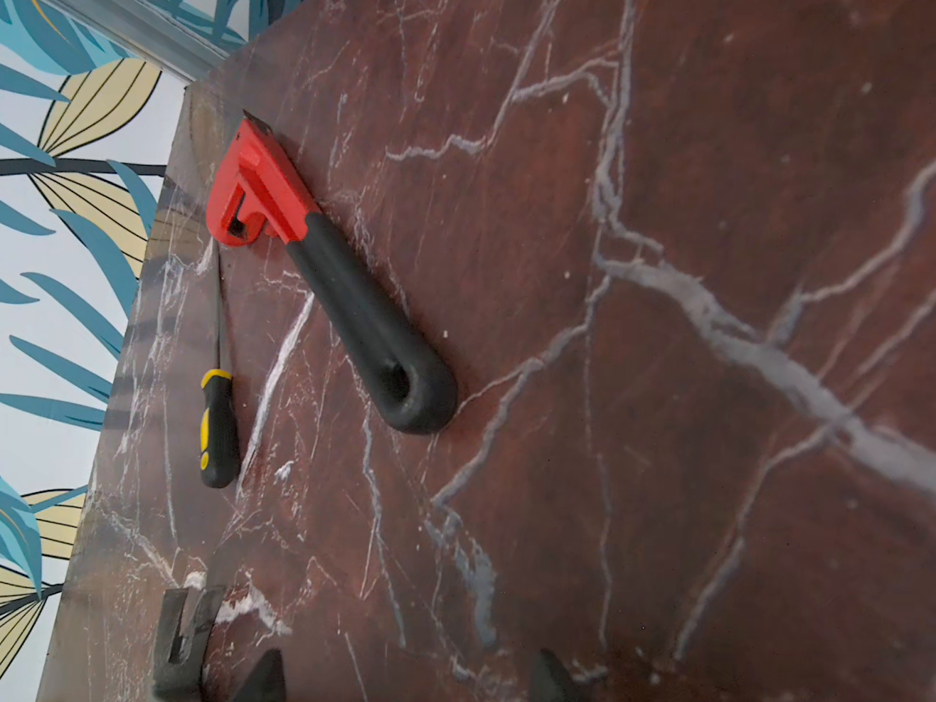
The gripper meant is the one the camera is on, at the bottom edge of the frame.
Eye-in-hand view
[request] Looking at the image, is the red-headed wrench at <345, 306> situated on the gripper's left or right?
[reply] left
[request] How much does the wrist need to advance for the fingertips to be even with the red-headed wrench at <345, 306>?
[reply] 9.8 centimeters
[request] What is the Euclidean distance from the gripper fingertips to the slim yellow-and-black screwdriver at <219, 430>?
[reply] 17.6 centimeters
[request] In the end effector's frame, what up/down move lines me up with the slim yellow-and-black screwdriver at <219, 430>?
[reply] down: 3.2 centimeters
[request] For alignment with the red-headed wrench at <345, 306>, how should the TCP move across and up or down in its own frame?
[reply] left: 2.1 centimeters, up: 4.1 centimeters
